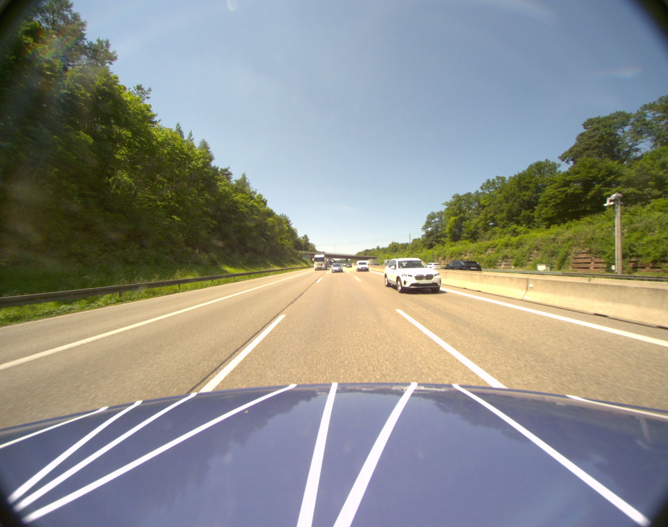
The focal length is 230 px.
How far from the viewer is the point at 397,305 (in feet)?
28.1

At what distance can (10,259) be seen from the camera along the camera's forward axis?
10838mm

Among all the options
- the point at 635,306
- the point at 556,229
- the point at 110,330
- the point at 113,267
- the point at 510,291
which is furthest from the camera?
the point at 556,229

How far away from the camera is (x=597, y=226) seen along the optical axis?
27806mm

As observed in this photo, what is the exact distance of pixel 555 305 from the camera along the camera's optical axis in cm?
691

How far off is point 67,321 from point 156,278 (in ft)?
30.1

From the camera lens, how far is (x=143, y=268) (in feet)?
55.4

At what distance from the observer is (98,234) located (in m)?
17.2

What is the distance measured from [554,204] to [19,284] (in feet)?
223

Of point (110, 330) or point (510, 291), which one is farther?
point (510, 291)

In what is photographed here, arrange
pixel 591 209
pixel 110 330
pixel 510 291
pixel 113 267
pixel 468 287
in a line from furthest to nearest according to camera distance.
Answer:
pixel 591 209 > pixel 113 267 > pixel 468 287 > pixel 510 291 > pixel 110 330

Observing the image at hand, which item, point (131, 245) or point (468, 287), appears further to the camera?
point (131, 245)

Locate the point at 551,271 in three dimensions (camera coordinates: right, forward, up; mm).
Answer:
(29284, 31801, -727)

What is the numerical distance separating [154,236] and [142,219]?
7.25 ft

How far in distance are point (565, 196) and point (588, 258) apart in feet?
77.7

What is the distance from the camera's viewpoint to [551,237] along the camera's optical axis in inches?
1309

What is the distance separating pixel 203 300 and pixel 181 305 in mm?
1392

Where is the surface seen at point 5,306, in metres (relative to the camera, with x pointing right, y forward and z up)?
(-9.73, 6.93, -1.19)

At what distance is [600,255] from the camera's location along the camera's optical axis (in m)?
26.3

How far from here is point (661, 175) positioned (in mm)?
34823

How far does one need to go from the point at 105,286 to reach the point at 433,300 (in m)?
16.0

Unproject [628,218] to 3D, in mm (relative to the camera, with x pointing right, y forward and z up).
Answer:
(30499, 24437, 4977)

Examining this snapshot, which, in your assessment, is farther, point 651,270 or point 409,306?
point 651,270
